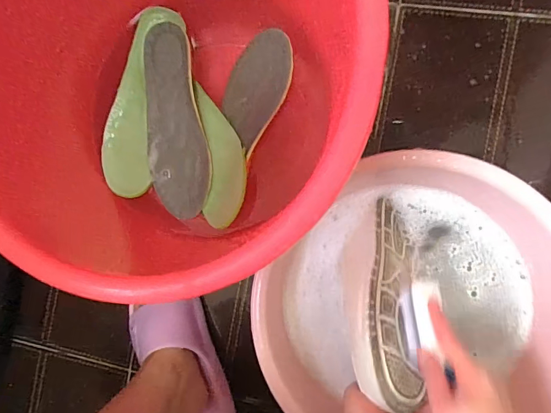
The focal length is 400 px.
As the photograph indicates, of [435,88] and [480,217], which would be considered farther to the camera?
[435,88]

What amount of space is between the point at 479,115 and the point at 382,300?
309mm

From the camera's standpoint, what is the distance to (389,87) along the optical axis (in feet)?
1.899

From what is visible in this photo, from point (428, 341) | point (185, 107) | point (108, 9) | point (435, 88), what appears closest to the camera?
point (428, 341)

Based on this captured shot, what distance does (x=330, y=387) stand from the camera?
1.622ft

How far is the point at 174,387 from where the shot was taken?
0.483 meters

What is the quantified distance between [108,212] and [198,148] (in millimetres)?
140

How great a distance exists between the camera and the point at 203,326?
57.2 centimetres

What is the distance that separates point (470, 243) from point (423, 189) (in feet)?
0.279

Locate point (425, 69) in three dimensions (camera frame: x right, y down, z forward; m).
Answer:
(0.210, -0.193, 0.577)

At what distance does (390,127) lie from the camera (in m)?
0.577

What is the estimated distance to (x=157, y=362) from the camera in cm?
48.4

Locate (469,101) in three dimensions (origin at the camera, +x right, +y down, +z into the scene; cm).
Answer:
(26.7, -14.6, 56.8)

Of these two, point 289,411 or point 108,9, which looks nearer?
point 289,411

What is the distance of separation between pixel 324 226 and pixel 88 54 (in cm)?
37.0

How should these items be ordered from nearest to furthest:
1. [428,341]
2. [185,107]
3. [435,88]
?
[428,341]
[185,107]
[435,88]

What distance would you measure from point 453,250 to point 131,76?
1.466 ft

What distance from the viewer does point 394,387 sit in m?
0.403

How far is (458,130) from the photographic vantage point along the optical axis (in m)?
0.566

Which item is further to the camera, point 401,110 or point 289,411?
point 401,110

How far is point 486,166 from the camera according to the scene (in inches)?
17.22

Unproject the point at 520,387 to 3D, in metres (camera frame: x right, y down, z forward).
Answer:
(0.256, 0.190, 0.434)

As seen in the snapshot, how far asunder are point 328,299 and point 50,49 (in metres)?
0.443
